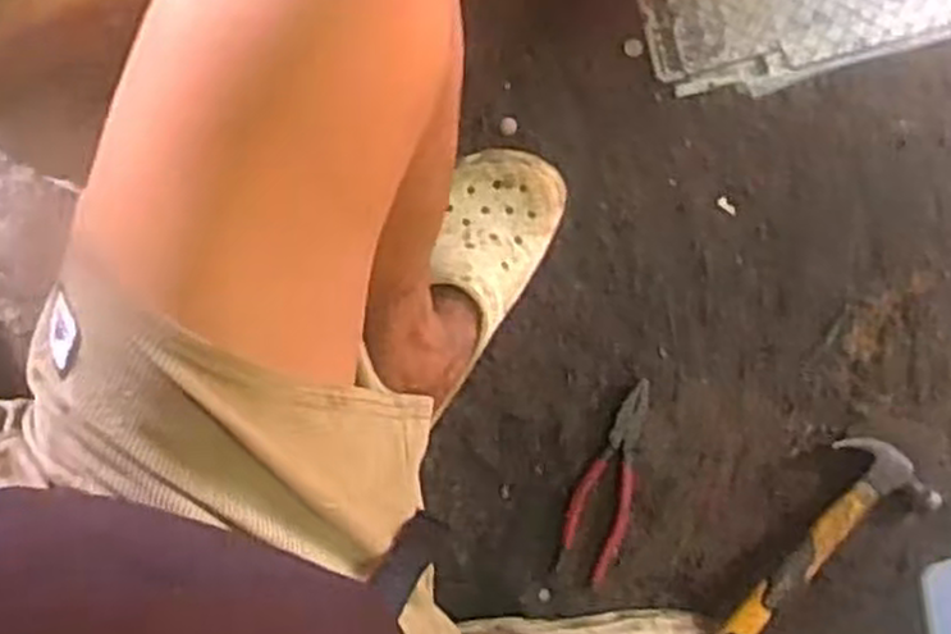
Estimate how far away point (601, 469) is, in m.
0.82
